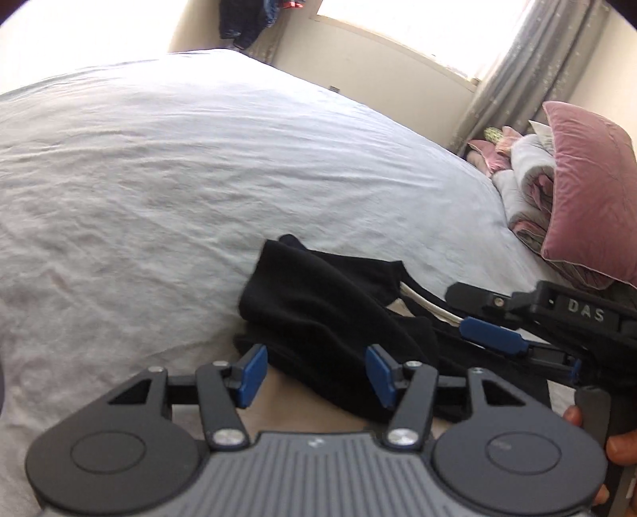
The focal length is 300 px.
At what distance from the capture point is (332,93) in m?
1.133

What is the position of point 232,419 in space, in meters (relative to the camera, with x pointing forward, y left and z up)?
(0.067, 0.021, -0.035)

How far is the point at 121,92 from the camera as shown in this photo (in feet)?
1.558

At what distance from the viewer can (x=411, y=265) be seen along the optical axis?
1.263ft

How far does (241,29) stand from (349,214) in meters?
2.046

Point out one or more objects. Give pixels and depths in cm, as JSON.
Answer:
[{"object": "grey bedsheet", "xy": [199, 167], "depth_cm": 35.8}, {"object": "black sleeve", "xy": [319, 314], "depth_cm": 22.1}]

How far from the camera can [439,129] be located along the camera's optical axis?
1.940m

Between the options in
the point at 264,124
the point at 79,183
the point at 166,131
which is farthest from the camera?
the point at 264,124

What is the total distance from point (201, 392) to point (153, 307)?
0.158 meters

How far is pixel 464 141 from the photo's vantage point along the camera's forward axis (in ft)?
5.912

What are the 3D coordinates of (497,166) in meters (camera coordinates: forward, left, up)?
(1.332, -0.993, 0.631)

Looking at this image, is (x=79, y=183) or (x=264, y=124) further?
(x=264, y=124)

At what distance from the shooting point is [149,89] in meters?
0.528

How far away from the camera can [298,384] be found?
0.689 feet

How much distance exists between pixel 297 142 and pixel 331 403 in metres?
0.496

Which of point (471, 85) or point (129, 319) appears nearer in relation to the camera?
point (129, 319)

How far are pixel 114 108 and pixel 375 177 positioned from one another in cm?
55.1

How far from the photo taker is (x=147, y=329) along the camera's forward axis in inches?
7.62
